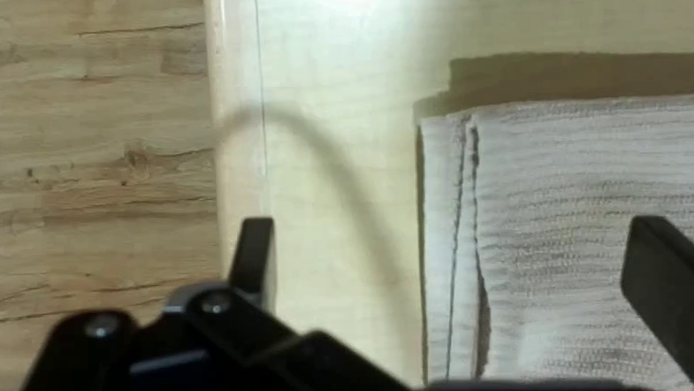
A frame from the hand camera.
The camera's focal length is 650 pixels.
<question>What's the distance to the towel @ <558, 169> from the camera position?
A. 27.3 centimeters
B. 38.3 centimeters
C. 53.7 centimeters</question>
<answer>A</answer>
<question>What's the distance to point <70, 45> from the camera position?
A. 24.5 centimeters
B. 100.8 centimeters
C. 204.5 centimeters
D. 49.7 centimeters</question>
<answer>B</answer>
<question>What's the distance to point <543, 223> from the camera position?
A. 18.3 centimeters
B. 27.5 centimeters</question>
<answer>B</answer>
